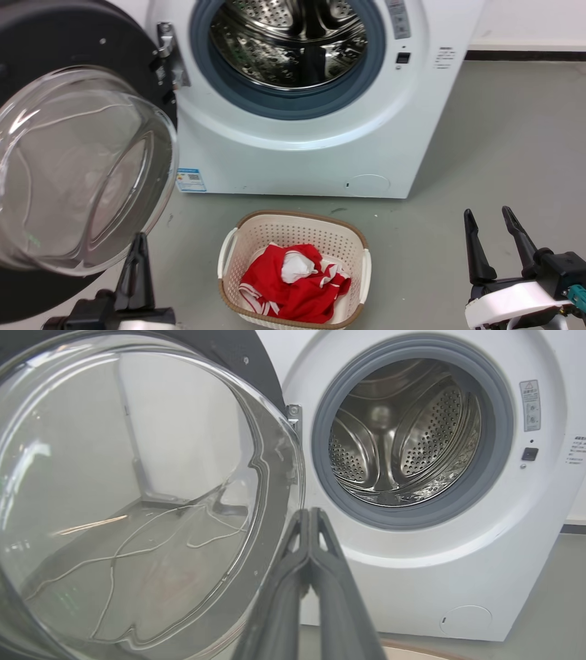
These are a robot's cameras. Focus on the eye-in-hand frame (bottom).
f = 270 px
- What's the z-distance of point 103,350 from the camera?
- 216 millimeters
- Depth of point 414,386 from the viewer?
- 752 millimeters
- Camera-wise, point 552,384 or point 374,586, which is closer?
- point 552,384
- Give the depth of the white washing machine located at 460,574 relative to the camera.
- 528 millimeters
